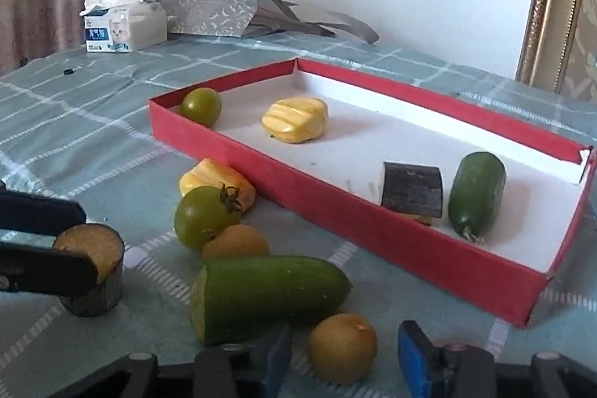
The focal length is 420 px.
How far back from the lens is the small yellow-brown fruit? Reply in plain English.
It's 15.1 centimeters away.
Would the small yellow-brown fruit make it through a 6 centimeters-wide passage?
Yes
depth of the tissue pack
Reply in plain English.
55.8 centimeters.
